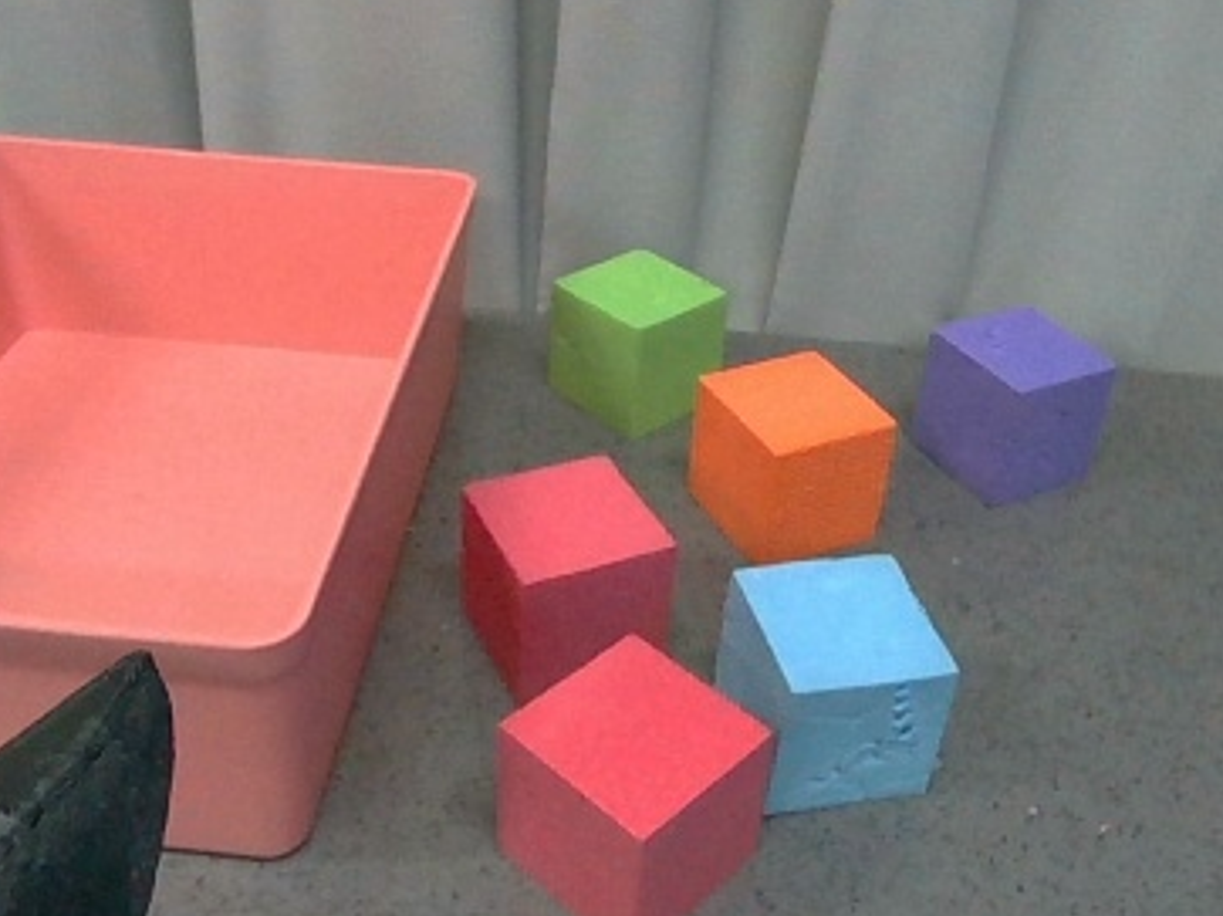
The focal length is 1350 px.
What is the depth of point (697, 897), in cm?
41.5
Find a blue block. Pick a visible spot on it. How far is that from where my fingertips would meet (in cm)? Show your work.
Where the fingertips would meet: at (717, 743), depth ≈ 10.2 cm
Blue block: at (839, 660), depth ≈ 42.9 cm
Forward = object depth - fingertip depth = 42.9 - 10.2 = 32.7 cm
Right of the fingertips ≈ 6.8 cm
Down from the fingertips ≈ 4.3 cm
Straight-line distance = √(forward² + right² + down²) = √(32.7² + 6.8² + 4.3²) = 33.7 cm
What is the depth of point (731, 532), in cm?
57.7
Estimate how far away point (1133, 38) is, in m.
0.63
